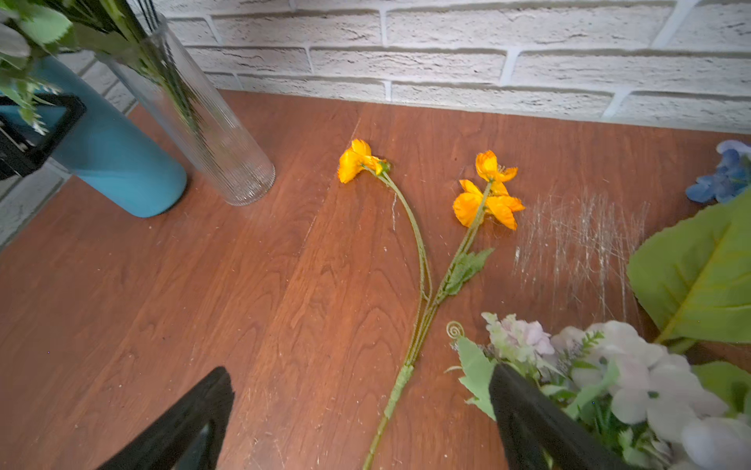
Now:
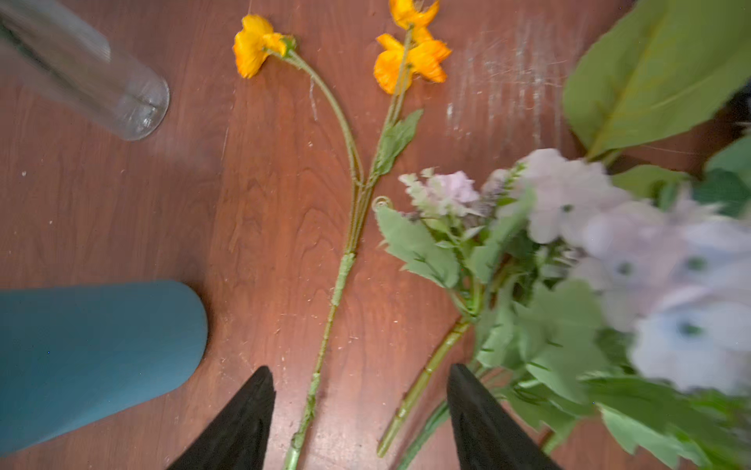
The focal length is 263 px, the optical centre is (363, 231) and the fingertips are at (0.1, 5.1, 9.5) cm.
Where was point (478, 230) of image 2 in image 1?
[559, 390]
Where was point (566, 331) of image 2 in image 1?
out of view
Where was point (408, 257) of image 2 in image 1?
[482, 394]
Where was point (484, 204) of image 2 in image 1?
[562, 362]
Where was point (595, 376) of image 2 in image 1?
out of view
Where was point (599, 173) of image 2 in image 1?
[687, 371]
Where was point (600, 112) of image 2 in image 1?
[669, 296]
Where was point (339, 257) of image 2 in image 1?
[396, 365]
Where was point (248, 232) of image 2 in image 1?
[313, 313]
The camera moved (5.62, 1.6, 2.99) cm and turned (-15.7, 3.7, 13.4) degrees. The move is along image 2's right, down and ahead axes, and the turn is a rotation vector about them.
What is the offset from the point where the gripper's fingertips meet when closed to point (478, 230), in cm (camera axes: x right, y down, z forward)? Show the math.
Match in image 1: (559, 390)
Lens distortion: small
With the camera's turn undone = (559, 390) rotated by (15.7, -3.7, -13.4) degrees = (537, 260)
Shift in x = 537 - 478 = 59 px
Pixels from centre = 537 - 363 = 174 px
Depth = (focal length * move right - pixels from centre * move ahead) / shift = (263 * 5.62 - 174 * 2.99) / 59 = (1478.06 - 520.26) / 59 = 957.8 / 59 = 16.2 cm
Right of the camera = (x - centre x) * depth / focal length = (478 - 363) * 16.2 / 263 = 7.1 cm
Down from the camera = (y - centre y) * depth / focal length = (230 - 231) * 16.2 / 263 = -0.1 cm
Offset = (right, down, depth) - fingertips = (7.1, -0.1, 16.2) - (0.1, 5.1, 9.5) = (7.0, -5.2, 6.7) cm
Between the fingers? no
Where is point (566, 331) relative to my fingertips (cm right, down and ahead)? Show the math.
Match in image 1: out of view, so can't triangulate
Depth by eye ≈ 11.7 cm
Right of the camera ≈ 9.1 cm
Down from the camera ≈ 4.1 cm
Offset = (right, down, depth) - fingertips = (9.1, 4.1, 11.7) - (0.1, 5.1, 9.5) = (9.0, -1.0, 2.2) cm
Between the fingers? no
